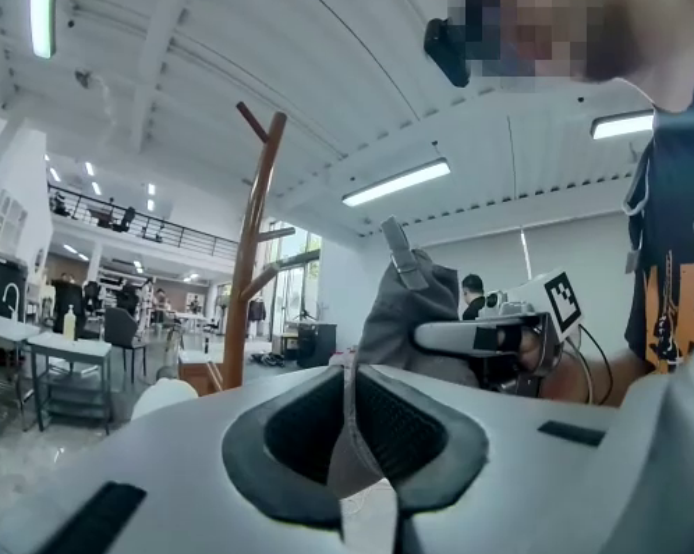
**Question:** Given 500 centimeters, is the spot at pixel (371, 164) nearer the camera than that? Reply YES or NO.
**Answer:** YES

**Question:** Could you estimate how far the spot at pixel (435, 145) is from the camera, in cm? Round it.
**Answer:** 183 centimeters

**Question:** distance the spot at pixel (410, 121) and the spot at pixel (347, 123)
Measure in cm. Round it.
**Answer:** 59 centimeters

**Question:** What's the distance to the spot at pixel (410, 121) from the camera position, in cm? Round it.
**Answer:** 160 centimeters

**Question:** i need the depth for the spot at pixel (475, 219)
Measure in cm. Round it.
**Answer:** 299 centimeters

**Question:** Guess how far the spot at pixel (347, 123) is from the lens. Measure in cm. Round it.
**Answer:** 168 centimeters

